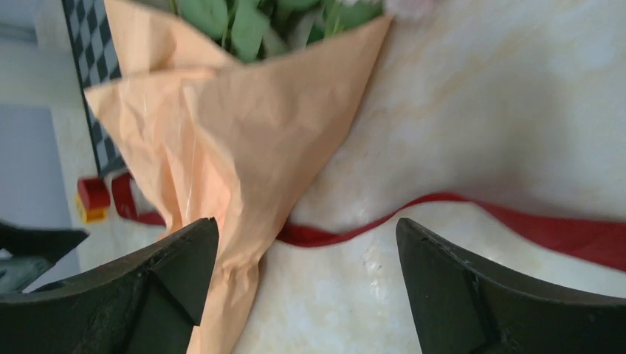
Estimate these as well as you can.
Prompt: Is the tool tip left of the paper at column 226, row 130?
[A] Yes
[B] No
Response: B

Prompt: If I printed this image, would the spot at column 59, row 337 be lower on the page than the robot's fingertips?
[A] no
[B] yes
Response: B

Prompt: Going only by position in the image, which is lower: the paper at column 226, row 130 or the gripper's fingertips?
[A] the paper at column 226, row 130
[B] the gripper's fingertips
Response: B

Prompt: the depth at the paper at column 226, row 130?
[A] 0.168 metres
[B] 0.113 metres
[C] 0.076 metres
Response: A

